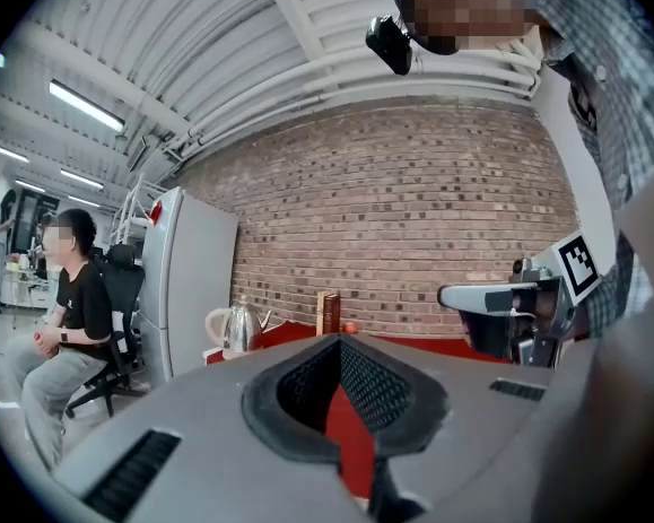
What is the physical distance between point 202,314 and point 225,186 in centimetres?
125.2

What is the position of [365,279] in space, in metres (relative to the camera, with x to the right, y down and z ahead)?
(0.220, 0.105, 0.963)

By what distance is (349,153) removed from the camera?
1078mm

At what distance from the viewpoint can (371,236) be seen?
0.975m

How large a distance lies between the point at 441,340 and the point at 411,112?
1.560 metres

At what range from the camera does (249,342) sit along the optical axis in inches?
22.27

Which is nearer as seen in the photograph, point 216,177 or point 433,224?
point 433,224

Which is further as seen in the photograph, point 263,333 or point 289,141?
point 289,141

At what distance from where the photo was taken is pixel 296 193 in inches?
46.89

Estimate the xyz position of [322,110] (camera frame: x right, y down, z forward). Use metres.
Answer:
(-0.053, -1.363, 1.221)

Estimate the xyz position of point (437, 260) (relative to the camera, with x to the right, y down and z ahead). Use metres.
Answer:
(0.603, -0.002, 0.830)

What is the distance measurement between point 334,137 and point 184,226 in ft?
4.036

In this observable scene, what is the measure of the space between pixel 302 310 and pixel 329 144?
123.0cm

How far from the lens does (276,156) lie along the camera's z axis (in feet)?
4.331

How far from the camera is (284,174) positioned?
1260 mm

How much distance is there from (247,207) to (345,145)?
3.079 feet

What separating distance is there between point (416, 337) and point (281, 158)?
5.338 ft

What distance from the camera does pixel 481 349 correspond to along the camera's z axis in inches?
5.94

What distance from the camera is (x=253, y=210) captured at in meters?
1.327

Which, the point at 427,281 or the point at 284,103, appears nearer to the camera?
the point at 427,281

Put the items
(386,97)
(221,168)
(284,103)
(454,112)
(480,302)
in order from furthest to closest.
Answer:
(221,168) → (284,103) → (386,97) → (454,112) → (480,302)

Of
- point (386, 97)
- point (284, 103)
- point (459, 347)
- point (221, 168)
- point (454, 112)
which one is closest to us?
point (459, 347)

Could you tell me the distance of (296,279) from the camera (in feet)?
3.664
